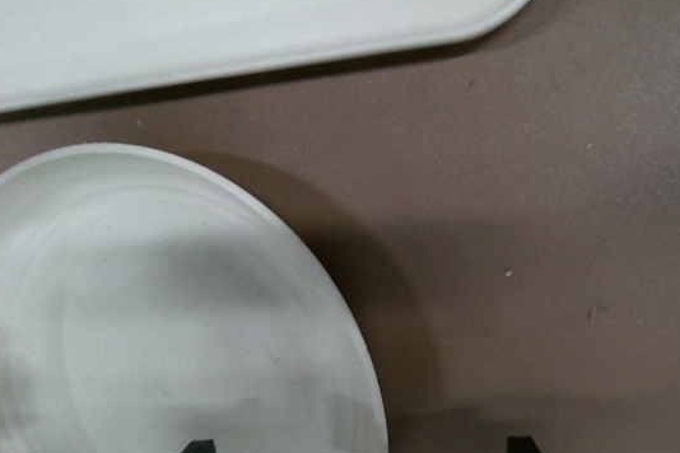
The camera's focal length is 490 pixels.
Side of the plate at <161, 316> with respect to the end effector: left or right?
left
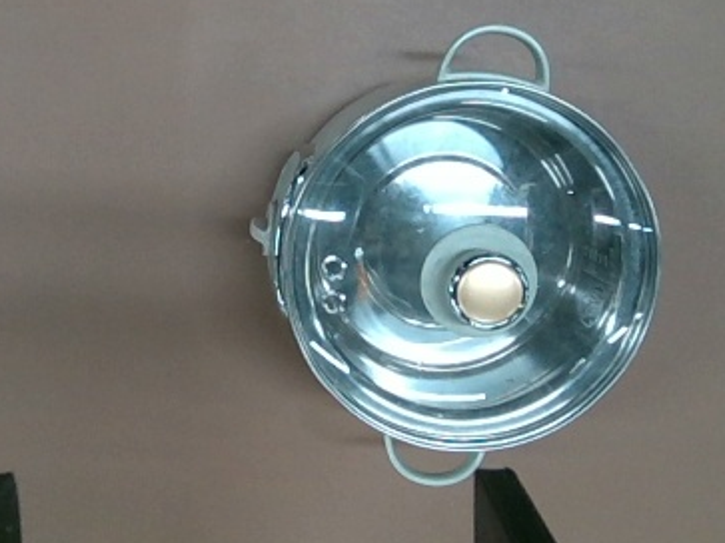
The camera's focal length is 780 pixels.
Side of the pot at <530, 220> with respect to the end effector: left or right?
right
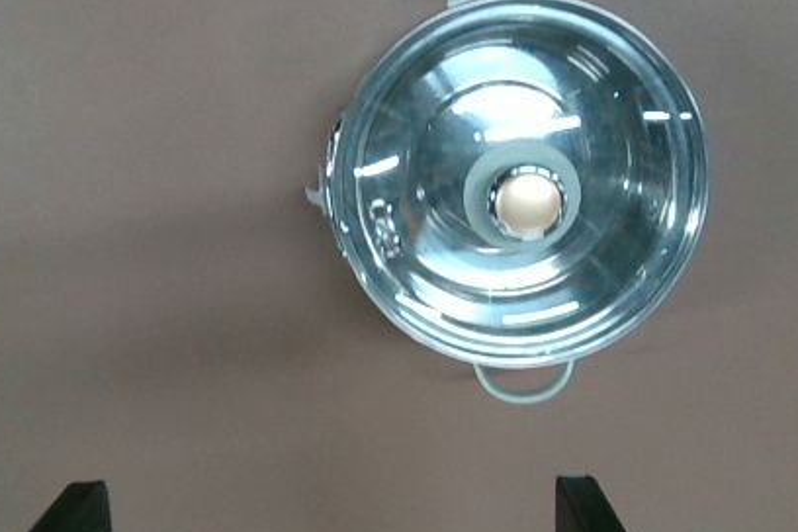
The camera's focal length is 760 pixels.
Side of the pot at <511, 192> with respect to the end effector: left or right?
right
